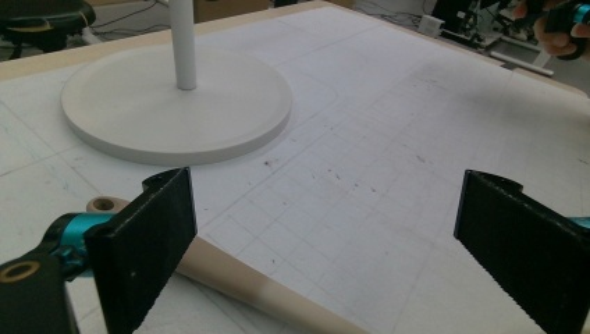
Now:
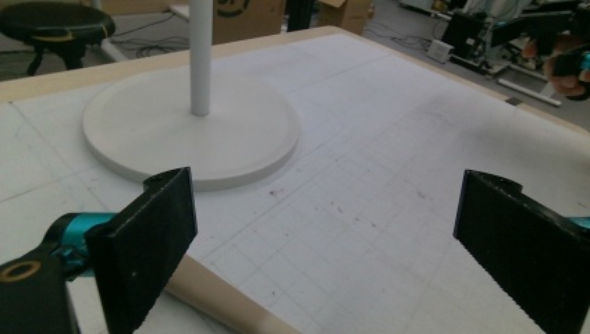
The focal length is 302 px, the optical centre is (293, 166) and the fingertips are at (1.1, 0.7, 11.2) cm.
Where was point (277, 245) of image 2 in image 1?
[275, 214]
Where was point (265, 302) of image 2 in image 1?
[265, 270]
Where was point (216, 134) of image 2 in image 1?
[204, 107]
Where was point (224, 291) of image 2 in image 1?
[222, 260]
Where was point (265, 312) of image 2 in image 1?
[266, 280]
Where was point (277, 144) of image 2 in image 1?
[269, 114]
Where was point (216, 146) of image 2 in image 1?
[205, 119]
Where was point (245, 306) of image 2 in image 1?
[245, 275]
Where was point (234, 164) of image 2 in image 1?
[225, 136]
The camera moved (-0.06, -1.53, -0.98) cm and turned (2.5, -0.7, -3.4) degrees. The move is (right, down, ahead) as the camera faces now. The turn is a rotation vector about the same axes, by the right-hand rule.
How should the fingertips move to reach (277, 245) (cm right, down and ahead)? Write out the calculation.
In image 1: (275, 214)
Lens distortion: small
Corrected for the turn = (275, 214) rotated by (-2.5, 0.7, 3.4) degrees = (275, 227)
Parallax in y = 227 - 245 = -18 px
Pixels from centre = 227 - 166 = 61 px
Depth = (focal length * move down - pixels from centre * move ahead) / parallax = (302 * (-1.53) - 61 * (-0.98)) / (-18) = (-462.06 - (-59.78)) / (-18) = -402.28 / (-18) = 22.3 cm
Right of the camera = (x - centre x) * depth / focal length = (277 - 293) * 22.3 / 302 = -1.2 cm
Down from the camera = (y - centre y) * depth / focal length = (245 - 166) * 22.3 / 302 = 5.8 cm
Offset = (right, down, depth) - fingertips = (-1.2, 5.8, 22.3) - (1.1, 0.7, 11.2) = (-2.3, 5.1, 11.1) cm
Would the fingertips close on that exact spot? no
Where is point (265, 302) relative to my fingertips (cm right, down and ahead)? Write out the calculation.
In image 1: (265, 270)
Lens distortion: small
Corrected for the turn = (265, 270) rotated by (-2.5, 0.7, 3.4) degrees = (262, 283)
Parallax in y = 283 - 302 = -19 px
Pixels from centre = 283 - 166 = 117 px
Depth = (focal length * move down - pixels from centre * move ahead) / parallax = (302 * (-1.53) - 117 * (-0.98)) / (-19) = (-462.06 - (-114.66)) / (-19) = -347.4 / (-19) = 18.3 cm
Right of the camera = (x - centre x) * depth / focal length = (265 - 293) * 18.3 / 302 = -1.7 cm
Down from the camera = (y - centre y) * depth / focal length = (302 - 166) * 18.3 / 302 = 8.2 cm
Offset = (right, down, depth) - fingertips = (-1.7, 8.2, 18.3) - (1.1, 0.7, 11.2) = (-2.8, 7.5, 7.1) cm
Would the fingertips close on that exact spot? no
